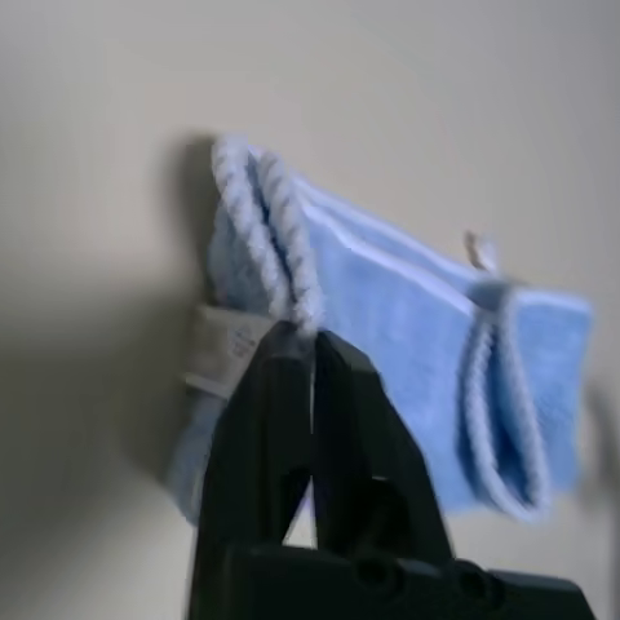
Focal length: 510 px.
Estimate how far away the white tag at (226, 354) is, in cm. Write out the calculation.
Real span ≈ 2.5 cm
Edge pixels: (217, 394), (237, 311)
Span in pixels = √((237 − 217)² + (394 − 311)²) = 85 px
Depth = focal length × real span / span in pixels = 510 × 2.5 / 85 = 15.0 cm
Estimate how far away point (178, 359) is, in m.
0.178
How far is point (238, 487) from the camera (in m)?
0.079
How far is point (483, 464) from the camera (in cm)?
25.8
